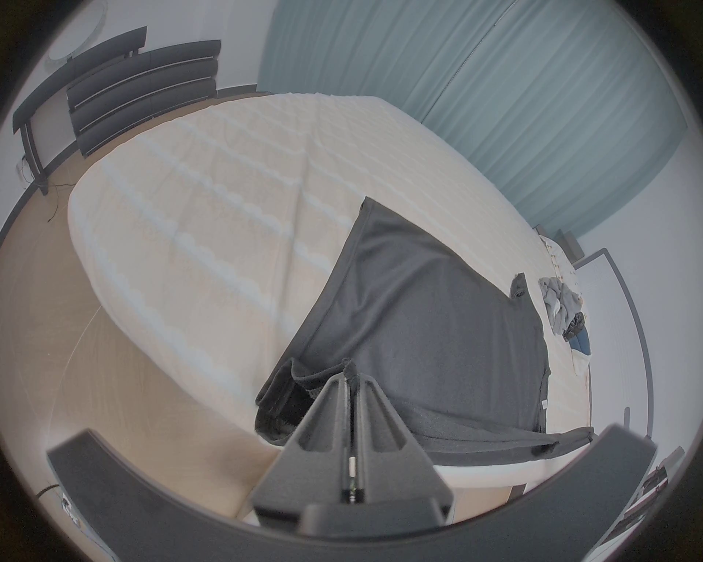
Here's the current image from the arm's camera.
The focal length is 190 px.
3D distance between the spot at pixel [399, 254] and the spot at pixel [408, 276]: 3.3 cm
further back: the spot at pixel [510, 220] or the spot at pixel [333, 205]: the spot at pixel [510, 220]
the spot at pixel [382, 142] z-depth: 45.2 cm
